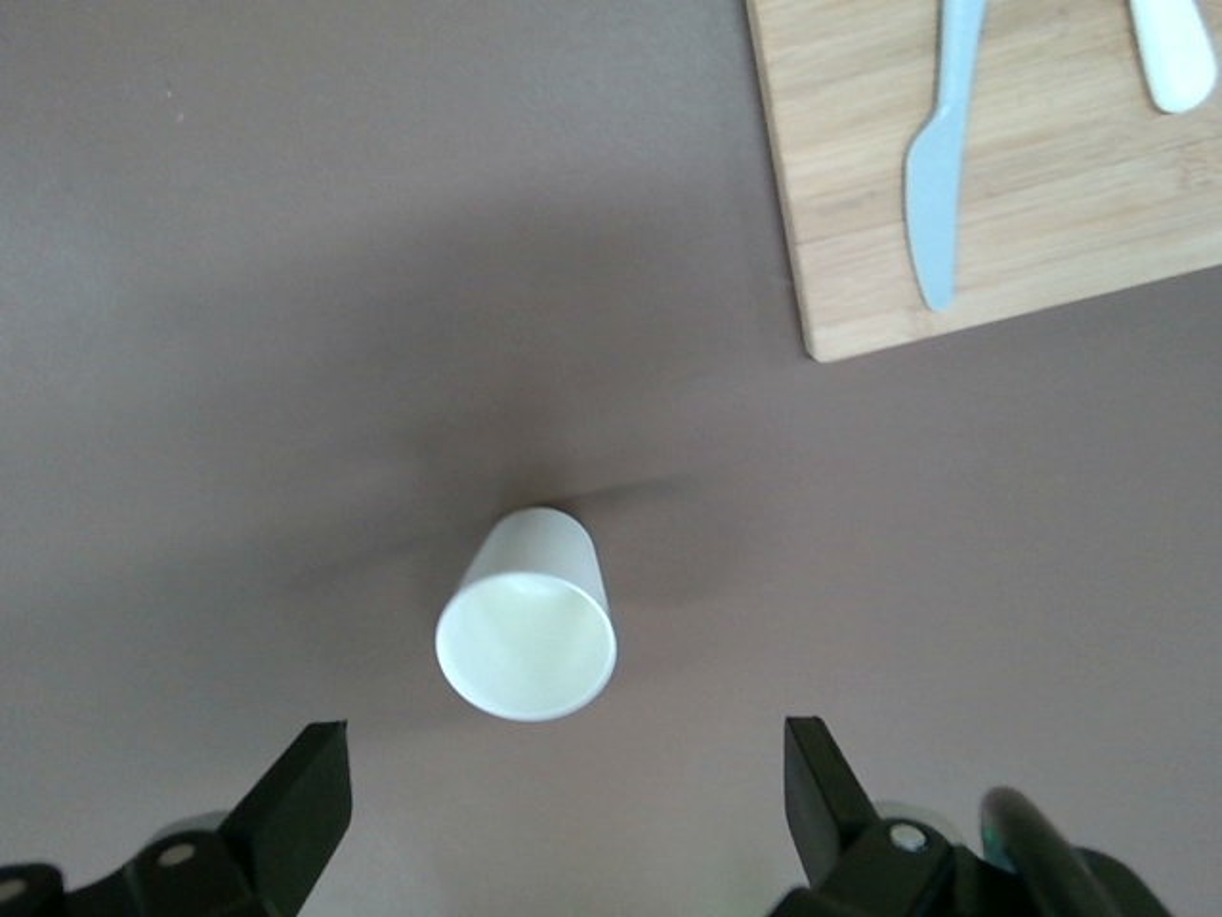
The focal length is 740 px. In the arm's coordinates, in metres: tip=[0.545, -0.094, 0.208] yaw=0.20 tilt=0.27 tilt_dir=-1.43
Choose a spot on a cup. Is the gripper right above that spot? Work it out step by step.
Cup: at (524, 629)
Where the gripper would land: (594, 419)
Gap right in the image ≈ -0.037 m
Gap up in the image ≈ -0.100 m
Image right, in the arm's axes = (cos(yaw), sin(yaw)) = (cos(0.20), sin(0.20)) = (0.980, 0.199)
Image up, in the arm's axes = (-sin(yaw), cos(yaw)) = (-0.199, 0.980)
Move = gap right × image right + gap up × image up = -0.037 × (0.980, 0.199) + (-0.100) × (-0.199, 0.980) = (-0.016, -0.105) m
New position = tip + move = (0.545, -0.094) + (-0.016, -0.105) = (0.529, -0.199) m
Length of the move = √((-0.016)² + (-0.105)²) = 0.106 m
Lined up (within 0.02 m)? 0.106 ≥ 0.02, so no
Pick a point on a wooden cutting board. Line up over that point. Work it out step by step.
Wooden cutting board: at (1093, 190)
Where the gripper would land: (594, 419)
Gap right in the image ≈ 0.213 m
Gap up in the image ≈ 0.105 m
Image right, in the arm's axes = (cos(yaw), sin(yaw)) = (cos(0.20), sin(0.20)) = (0.980, 0.199)
Image up, in the arm's axes = (-sin(yaw), cos(yaw)) = (-0.199, 0.980)
Move = gap right × image right + gap up × image up = 0.213 × (0.980, 0.199) + 0.105 × (-0.199, 0.980) = (0.188, 0.145) m
New position = tip + move = (0.545, -0.094) + (0.188, 0.145) = (0.733, 0.051) m
Length of the move = √(0.188² + 0.145²) = 0.237 m
Lined up already (within 0.02 m)? 0.237 ≥ 0.02, so no
